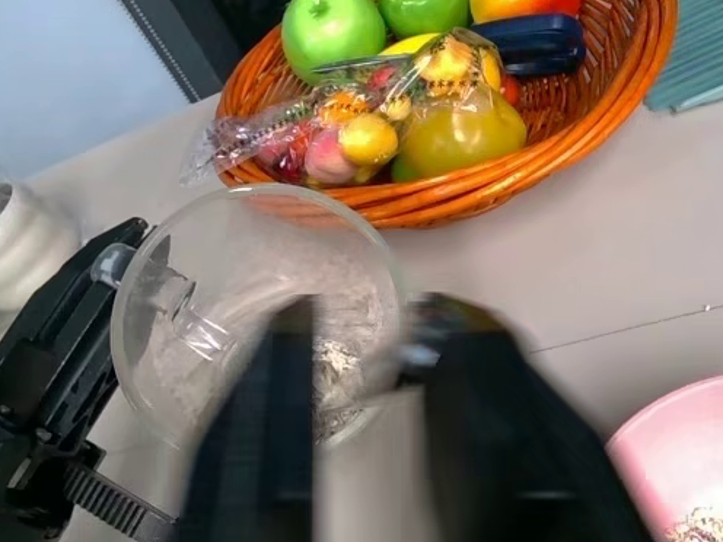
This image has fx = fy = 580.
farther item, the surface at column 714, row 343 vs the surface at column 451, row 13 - The surface at column 451, row 13.
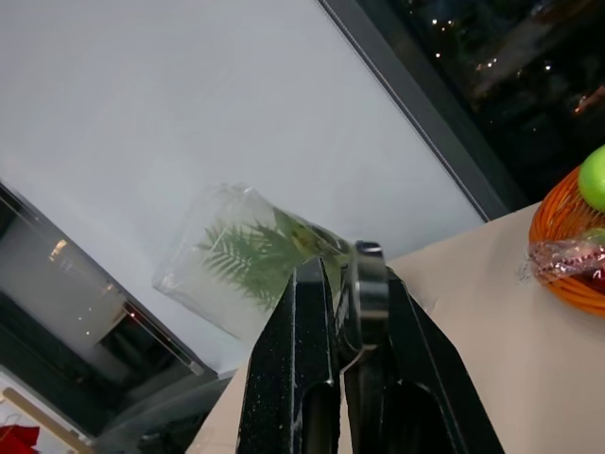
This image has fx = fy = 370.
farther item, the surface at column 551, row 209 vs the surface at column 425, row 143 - The surface at column 425, row 143.
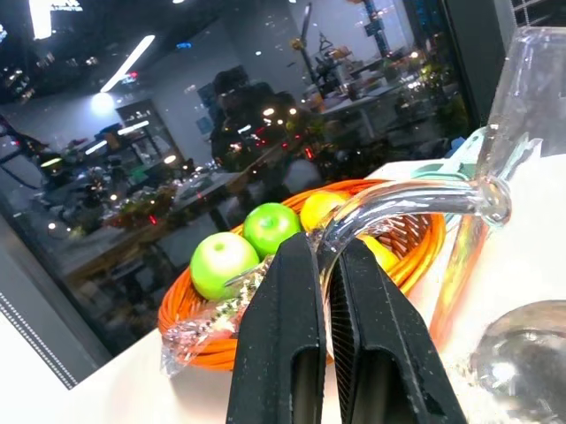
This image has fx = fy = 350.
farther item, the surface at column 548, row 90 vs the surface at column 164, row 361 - The surface at column 164, row 361.
